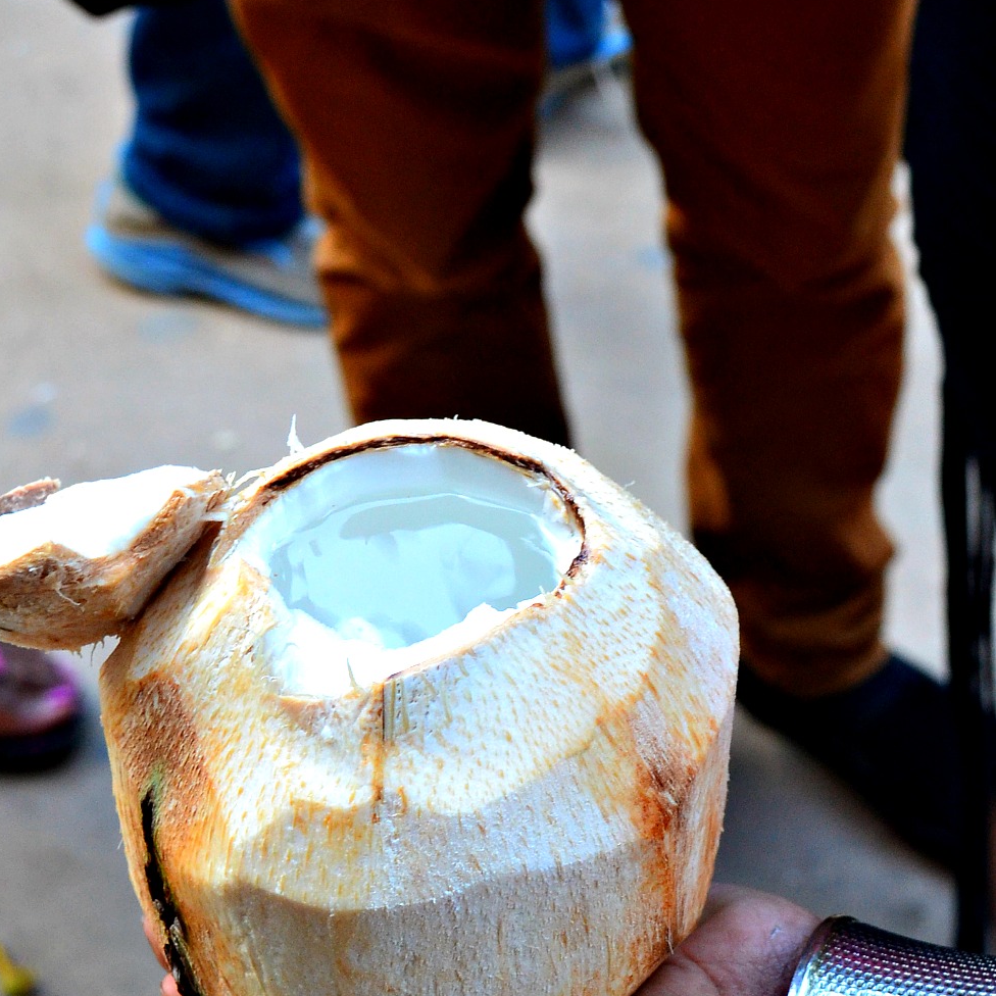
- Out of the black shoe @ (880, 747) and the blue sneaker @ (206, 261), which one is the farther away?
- The blue sneaker.
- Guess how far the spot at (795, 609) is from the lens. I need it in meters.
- About 1.60 m.
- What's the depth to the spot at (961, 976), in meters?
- About 1.03 m.
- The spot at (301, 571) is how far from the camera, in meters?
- About 1.00 m.
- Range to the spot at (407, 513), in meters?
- About 1.00 m.
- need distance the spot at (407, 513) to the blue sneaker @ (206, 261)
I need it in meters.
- About 1.26 m.
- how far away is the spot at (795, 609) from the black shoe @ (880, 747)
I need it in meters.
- About 0.11 m.
